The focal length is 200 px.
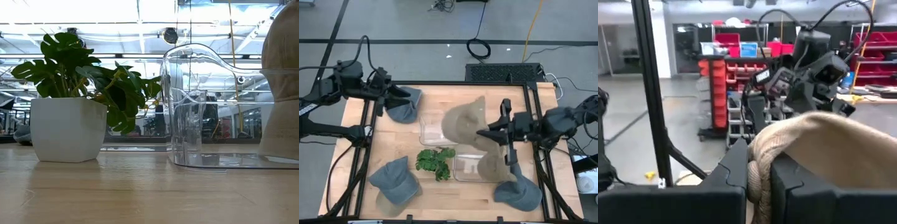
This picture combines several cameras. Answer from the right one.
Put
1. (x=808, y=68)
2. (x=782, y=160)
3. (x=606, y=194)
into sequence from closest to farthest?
1. (x=606, y=194)
2. (x=782, y=160)
3. (x=808, y=68)

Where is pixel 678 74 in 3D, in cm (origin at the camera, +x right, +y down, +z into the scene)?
(-197.3, -106.7, 554.7)

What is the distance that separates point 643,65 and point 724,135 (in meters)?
2.395

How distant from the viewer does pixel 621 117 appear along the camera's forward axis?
373.5 centimetres

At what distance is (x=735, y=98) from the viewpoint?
7.991ft

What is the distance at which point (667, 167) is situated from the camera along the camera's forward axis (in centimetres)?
66.8

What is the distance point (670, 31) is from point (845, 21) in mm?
4399

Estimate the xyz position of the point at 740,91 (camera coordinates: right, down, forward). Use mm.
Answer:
(-91, -241, 2404)

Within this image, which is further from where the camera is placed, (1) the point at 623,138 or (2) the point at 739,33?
(2) the point at 739,33

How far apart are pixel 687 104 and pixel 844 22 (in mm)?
4191

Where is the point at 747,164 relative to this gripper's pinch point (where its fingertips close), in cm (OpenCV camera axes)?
(-0.2, 0.1, -3.4)

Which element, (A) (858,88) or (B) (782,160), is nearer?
(B) (782,160)

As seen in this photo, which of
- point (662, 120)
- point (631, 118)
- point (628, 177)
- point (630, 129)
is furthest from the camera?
point (631, 118)

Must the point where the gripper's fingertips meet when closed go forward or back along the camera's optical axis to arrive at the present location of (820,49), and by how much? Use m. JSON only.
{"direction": "forward", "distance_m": 0.324}

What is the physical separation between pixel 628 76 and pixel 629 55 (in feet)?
1.926

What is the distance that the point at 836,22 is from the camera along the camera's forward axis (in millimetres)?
4975

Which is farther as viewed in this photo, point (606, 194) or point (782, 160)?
point (782, 160)

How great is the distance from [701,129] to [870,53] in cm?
444.0

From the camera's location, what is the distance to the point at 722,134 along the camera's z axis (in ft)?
9.516

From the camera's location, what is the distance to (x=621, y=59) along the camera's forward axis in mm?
5190

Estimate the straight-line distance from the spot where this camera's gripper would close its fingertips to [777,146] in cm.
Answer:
2.5

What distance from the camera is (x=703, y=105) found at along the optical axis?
9.581 feet

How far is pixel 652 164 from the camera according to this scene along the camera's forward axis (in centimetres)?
234.9

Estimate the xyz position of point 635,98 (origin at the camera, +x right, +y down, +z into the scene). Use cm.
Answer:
(-285.1, -33.9, 485.4)

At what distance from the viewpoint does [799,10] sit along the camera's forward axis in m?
5.024

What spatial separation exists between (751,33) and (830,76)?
4.314 m

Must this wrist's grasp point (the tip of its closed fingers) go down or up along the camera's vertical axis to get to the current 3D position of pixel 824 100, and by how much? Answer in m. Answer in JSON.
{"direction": "up", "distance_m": 0.041}
